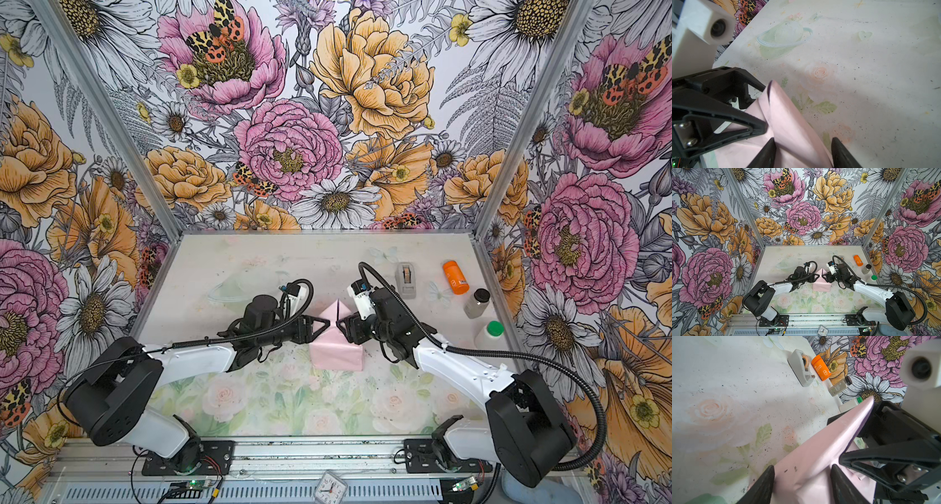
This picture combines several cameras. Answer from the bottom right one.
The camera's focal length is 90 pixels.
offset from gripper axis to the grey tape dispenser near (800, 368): left by 0 centimetres / up by 8 centimetres
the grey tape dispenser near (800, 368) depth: 34 centimetres
